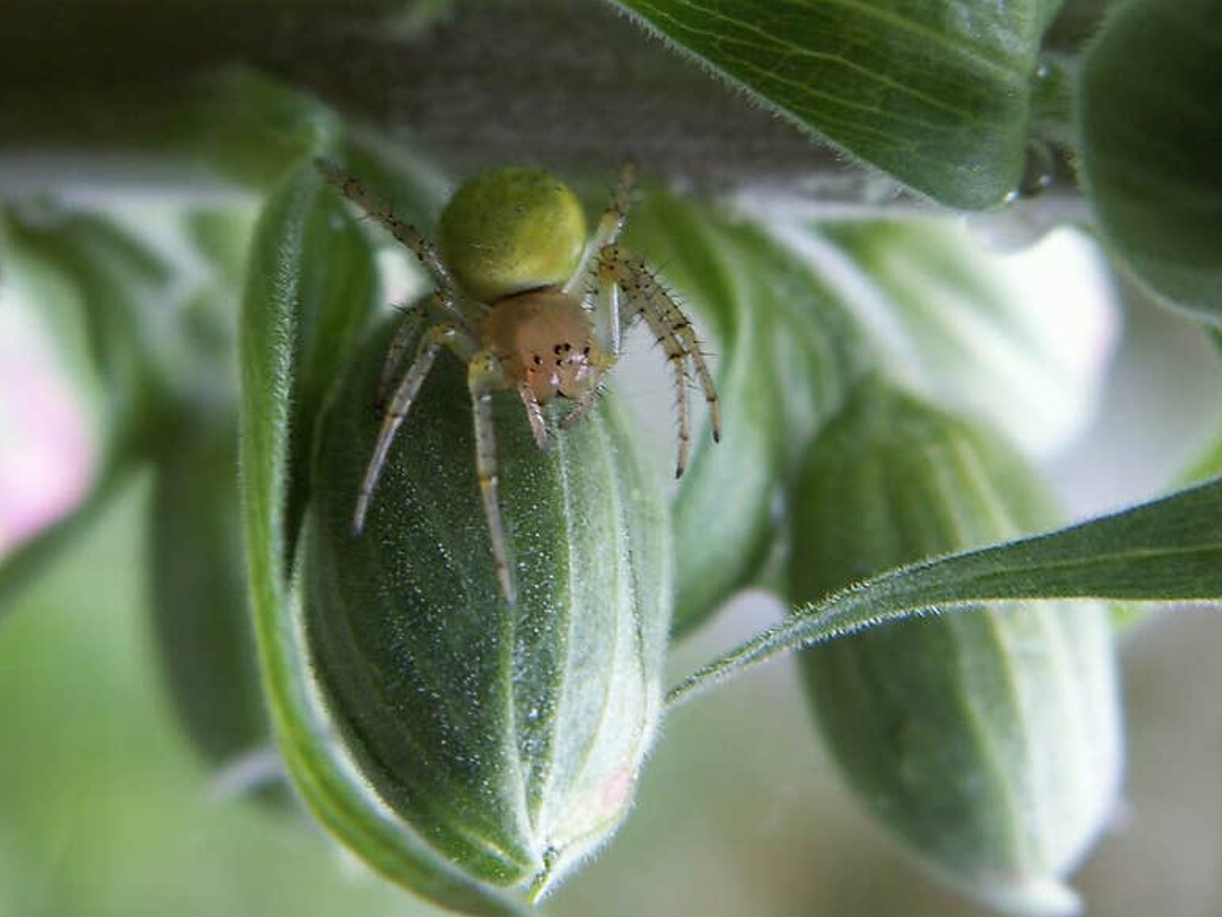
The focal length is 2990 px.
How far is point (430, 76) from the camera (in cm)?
7.7
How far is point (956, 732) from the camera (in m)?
0.073
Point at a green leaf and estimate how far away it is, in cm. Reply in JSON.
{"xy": [277, 559], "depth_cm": 6.3}
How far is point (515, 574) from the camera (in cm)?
6.5
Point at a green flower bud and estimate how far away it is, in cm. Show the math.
Position in the image: (471, 656)
Edge pixels: (387, 327), (544, 887)
Size in pixels = sqrt((544 - 387)^2 + (887 - 327)^2) = 582 px
True size ≈ 1.3 cm
Depth = focal length * true size / size in pixels = 2990 * 1.3 / 582 = 6.7 cm
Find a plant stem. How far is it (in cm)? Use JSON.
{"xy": [335, 46], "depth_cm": 7.9}
